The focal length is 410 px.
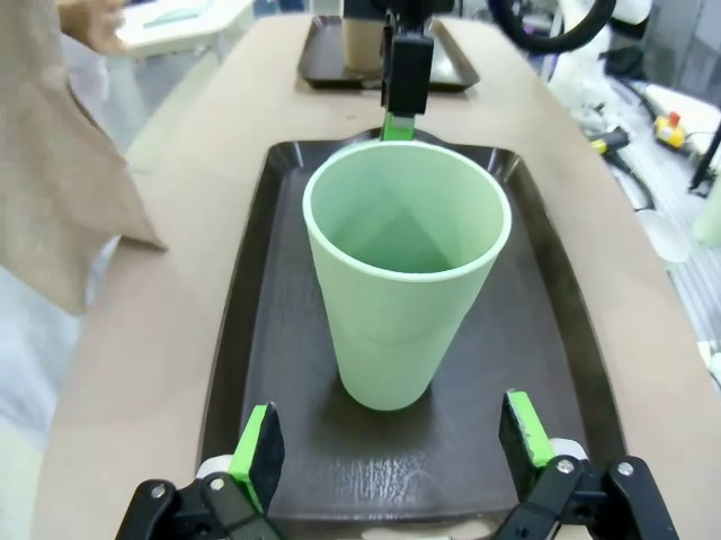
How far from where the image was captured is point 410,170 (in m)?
0.200

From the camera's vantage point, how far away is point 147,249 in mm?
371

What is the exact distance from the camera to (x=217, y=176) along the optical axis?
0.444 meters

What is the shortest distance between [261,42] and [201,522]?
87.1cm

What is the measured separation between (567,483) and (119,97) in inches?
128.40

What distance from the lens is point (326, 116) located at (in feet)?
1.732

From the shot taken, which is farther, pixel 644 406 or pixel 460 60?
pixel 460 60

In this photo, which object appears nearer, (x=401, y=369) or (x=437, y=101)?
(x=401, y=369)

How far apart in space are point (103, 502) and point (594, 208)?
56.0 centimetres

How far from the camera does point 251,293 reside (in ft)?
1.070

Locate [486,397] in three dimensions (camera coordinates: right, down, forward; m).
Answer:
(0.091, 0.088, 0.280)

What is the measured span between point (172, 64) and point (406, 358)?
11.169ft

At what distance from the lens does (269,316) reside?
0.322 m

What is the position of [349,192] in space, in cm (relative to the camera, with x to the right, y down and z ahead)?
(-0.5, -4.1, 20.0)

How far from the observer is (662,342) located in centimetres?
31.1

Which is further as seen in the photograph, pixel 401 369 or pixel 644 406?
pixel 644 406

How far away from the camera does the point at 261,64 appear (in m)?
0.655

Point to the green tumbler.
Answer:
(407, 271)
